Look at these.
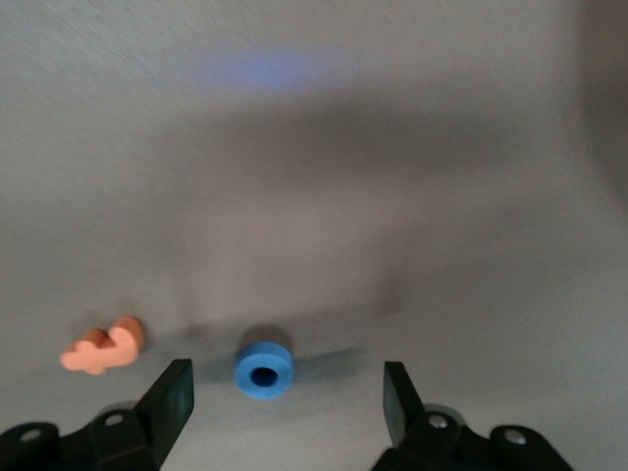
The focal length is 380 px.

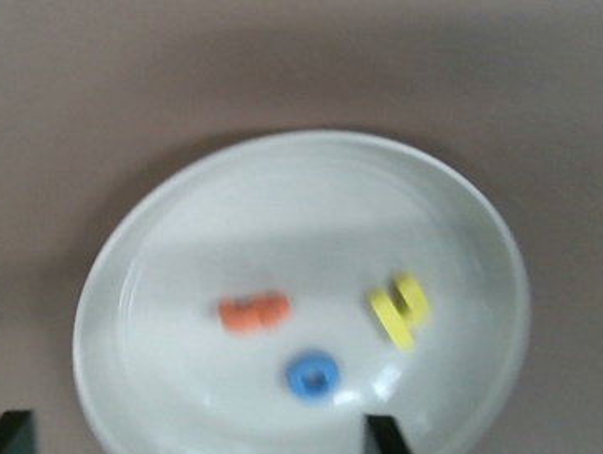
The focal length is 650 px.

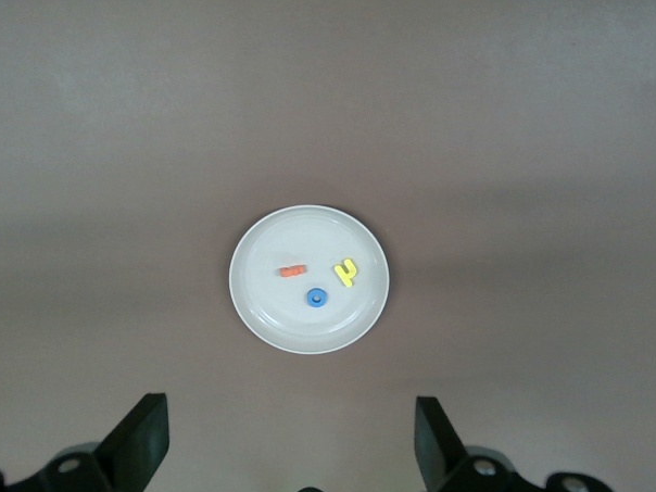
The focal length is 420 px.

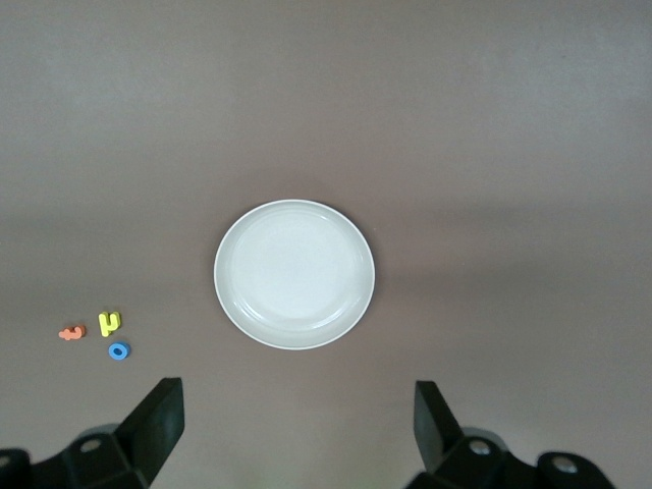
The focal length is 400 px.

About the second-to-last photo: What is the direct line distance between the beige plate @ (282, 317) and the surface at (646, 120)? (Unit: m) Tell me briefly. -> My estimate is 0.50m.
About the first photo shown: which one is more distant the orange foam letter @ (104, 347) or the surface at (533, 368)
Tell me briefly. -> The surface at (533, 368) sits farther back.
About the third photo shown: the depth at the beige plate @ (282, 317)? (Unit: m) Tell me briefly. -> 0.56m from the camera.
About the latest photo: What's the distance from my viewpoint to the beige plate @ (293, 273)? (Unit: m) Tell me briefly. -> 0.51m, roughly.
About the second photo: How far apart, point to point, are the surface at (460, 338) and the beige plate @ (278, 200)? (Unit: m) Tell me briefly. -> 0.11m or so.
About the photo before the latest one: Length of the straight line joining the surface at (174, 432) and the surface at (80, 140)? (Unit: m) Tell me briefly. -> That's roughly 0.43m.
